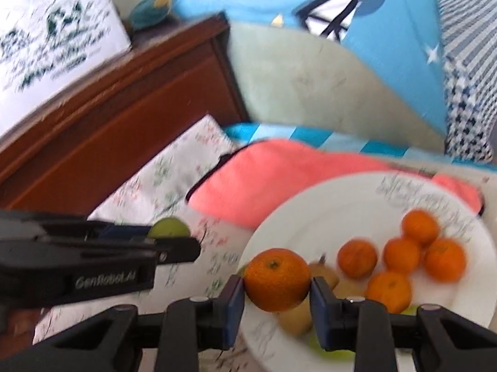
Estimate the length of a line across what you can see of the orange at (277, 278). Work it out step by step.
Real span: about 2.7 cm
Edge pixels: (277, 248), (277, 312)
Apparent span = 312 - 248 = 64 px
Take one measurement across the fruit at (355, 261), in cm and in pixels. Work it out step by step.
Real span: about 3.0 cm
Edge pixels: (347, 275), (368, 240)
Apparent span = sqrt((368 - 347)^2 + (275 - 240)^2) = 41 px
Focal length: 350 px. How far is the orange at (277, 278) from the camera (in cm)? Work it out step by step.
Distance from the camera = focal length * real span / apparent span = 350 * 2.7 / 64 = 14.8 cm
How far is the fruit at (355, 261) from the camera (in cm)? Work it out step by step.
Distance from the camera = focal length * real span / apparent span = 350 * 3.0 / 41 = 25.6 cm
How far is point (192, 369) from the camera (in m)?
0.06
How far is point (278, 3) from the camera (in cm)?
37.0
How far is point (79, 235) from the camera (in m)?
0.21
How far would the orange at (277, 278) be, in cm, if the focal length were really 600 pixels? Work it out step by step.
Distance from the camera = focal length * real span / apparent span = 600 * 2.7 / 64 = 25.3 cm
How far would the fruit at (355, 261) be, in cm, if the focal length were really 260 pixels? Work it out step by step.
Distance from the camera = focal length * real span / apparent span = 260 * 3.0 / 41 = 19.0 cm
